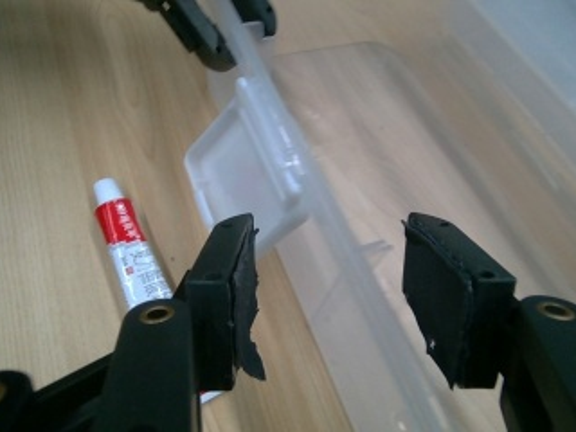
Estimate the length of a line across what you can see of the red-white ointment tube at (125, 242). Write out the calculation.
Physical size ≈ 1.8 cm
Endpoints: (109, 249), (142, 236)
Size in pixels = √((142 − 109)² + (249 − 236)²) = 35 px
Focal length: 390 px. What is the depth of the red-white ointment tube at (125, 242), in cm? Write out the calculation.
Distance = focal length × physical size ÷ size in pixels = 390 × 1.8 ÷ 35 = 20.1 cm
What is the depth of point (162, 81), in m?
0.292
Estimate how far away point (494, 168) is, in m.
0.298
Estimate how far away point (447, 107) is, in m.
0.324
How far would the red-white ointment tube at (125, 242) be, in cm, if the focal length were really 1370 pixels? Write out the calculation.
Distance = focal length × physical size ÷ size in pixels = 1370 × 1.8 ÷ 35 = 70.5 cm
